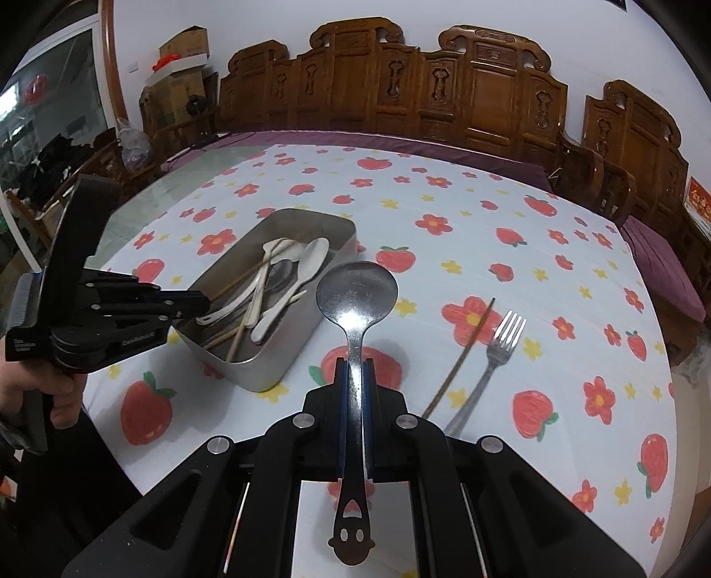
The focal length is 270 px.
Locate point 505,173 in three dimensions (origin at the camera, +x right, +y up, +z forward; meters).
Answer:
(0.564, 0.474, 0.831)

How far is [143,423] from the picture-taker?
0.196 m

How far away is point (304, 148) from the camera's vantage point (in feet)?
2.269

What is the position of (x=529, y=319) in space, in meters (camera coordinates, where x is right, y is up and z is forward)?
(0.201, -0.022, 0.268)

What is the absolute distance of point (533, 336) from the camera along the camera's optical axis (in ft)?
0.829

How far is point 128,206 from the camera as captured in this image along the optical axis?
23.43 inches

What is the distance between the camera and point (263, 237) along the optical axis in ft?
1.081

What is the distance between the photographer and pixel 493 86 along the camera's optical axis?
811mm

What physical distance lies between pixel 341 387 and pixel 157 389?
9.75 inches

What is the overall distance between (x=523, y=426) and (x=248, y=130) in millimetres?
1960

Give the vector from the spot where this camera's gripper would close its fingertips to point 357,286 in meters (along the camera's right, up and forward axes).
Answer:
(0.001, 0.044, 0.018)

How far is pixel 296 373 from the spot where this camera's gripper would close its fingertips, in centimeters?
12.8

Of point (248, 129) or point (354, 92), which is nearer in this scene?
point (354, 92)

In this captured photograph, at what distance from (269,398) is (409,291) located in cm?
18.6

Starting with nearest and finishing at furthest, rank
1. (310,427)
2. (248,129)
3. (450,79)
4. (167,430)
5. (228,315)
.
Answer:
1. (310,427)
2. (167,430)
3. (228,315)
4. (450,79)
5. (248,129)

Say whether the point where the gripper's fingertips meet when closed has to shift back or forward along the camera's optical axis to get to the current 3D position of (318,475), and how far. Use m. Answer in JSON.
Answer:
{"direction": "back", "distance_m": 0.064}

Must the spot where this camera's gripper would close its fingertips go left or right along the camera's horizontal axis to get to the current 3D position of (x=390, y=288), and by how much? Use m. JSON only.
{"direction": "right", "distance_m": 0.018}

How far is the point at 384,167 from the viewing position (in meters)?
0.557

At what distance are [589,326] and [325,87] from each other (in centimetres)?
153.5

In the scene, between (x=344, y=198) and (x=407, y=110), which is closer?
(x=344, y=198)

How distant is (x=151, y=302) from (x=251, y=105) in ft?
5.907

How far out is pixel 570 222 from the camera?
16.46 inches

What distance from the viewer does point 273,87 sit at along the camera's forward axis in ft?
4.066

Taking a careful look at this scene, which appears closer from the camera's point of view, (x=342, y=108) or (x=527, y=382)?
(x=527, y=382)

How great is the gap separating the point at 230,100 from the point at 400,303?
78.40 inches

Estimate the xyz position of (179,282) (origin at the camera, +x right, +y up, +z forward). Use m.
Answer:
(-0.248, 0.025, 0.334)

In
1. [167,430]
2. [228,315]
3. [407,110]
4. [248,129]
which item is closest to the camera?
[167,430]
